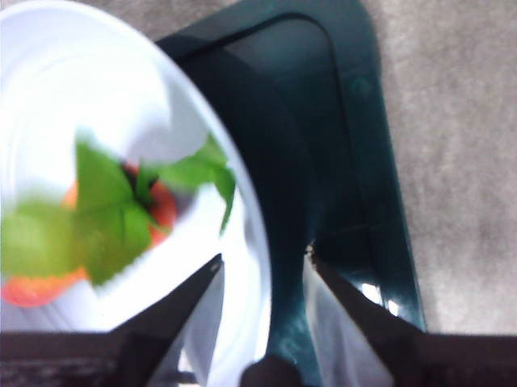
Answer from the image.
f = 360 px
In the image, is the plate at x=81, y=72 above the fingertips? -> yes
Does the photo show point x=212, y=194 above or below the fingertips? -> above
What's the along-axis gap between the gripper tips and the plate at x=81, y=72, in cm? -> 6.2cm
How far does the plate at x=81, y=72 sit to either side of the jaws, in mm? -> 80mm to the left
